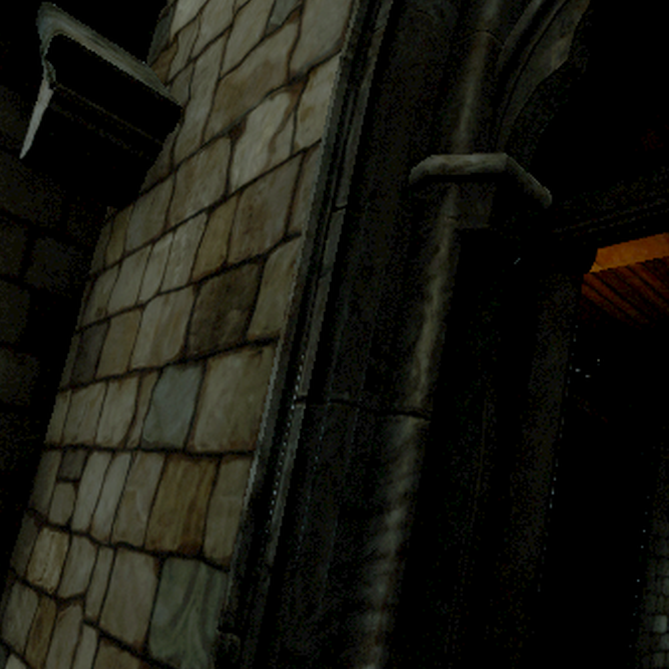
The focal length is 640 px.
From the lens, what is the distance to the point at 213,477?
6.99 feet

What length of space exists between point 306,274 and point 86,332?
93.1 inches

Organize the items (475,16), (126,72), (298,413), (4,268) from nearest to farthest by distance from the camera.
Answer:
(298,413), (475,16), (126,72), (4,268)

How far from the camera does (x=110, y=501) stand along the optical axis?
2.80 m

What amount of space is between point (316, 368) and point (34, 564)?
240 cm

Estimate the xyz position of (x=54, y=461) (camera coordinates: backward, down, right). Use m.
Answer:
(-3.67, 0.73, -1.53)

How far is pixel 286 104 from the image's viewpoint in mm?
2601

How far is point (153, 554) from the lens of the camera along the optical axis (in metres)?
2.28

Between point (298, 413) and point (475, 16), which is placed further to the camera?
point (475, 16)

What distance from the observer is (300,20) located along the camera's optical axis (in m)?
2.78

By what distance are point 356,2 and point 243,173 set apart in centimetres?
78

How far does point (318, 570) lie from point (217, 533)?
50cm

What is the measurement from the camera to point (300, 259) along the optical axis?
1995 millimetres

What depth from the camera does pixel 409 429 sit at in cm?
169

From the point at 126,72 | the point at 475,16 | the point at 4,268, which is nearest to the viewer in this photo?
the point at 475,16

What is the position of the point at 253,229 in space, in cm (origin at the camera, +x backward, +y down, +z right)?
(-251, -36, -28)

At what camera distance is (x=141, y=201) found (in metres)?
3.82

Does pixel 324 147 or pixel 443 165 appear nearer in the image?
pixel 443 165

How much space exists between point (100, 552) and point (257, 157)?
1.73m

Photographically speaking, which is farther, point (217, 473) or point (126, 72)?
point (126, 72)

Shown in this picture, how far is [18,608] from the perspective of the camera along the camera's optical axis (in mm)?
3373

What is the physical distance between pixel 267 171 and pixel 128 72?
1.48 m

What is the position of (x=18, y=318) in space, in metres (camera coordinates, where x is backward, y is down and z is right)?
(-4.01, -0.04, -1.79)
